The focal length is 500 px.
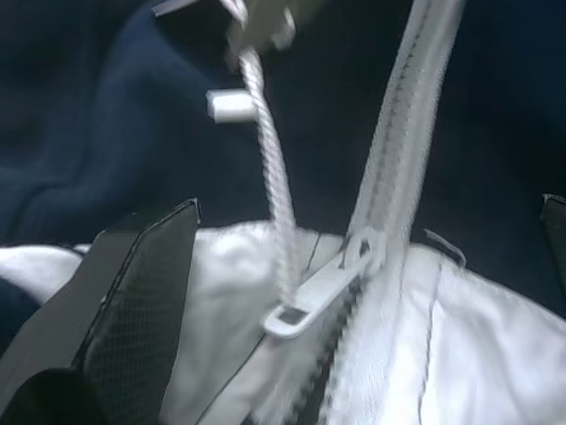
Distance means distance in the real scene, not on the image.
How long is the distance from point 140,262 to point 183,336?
0.088ft

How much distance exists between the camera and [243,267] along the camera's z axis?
9.6 cm

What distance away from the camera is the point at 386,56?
0.112 metres

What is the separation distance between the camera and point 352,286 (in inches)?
3.66

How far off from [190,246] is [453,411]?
0.053 metres

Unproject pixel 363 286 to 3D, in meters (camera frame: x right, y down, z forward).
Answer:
(0.015, 0.014, 0.093)

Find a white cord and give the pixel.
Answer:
(270, 163)

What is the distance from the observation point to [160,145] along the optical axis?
0.362 feet

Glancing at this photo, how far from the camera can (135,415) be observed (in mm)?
71

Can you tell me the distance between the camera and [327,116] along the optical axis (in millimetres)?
115

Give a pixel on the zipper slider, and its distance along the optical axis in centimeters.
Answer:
[335,285], 8.9 centimeters

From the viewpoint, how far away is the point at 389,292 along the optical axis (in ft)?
0.304

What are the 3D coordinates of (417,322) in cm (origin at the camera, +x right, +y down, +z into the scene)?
(2.4, 2.0, 8.9)

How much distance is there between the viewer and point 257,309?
0.094 metres

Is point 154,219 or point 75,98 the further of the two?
point 75,98

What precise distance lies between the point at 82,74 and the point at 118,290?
8.4cm

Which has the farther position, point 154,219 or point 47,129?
point 47,129

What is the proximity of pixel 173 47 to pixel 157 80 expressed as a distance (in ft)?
0.041
